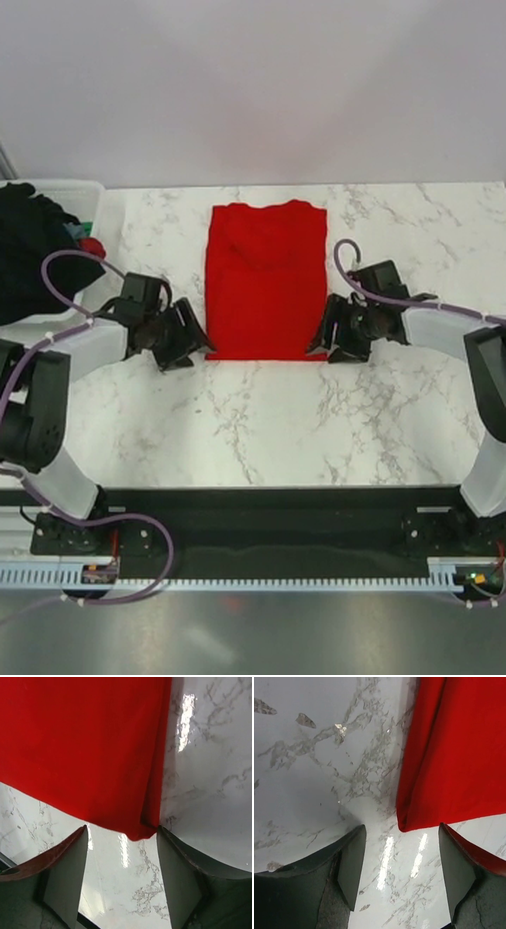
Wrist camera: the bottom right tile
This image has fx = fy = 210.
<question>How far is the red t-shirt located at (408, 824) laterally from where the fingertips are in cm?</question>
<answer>right: 0.6 cm</answer>
